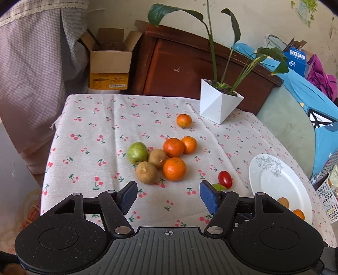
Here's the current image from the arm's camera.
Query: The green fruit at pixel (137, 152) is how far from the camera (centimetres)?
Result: 20 cm
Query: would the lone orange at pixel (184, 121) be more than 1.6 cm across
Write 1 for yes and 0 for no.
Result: 1
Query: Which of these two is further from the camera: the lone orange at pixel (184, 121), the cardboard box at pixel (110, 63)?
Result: The cardboard box
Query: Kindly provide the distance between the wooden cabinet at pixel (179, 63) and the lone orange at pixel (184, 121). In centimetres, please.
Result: 15 cm
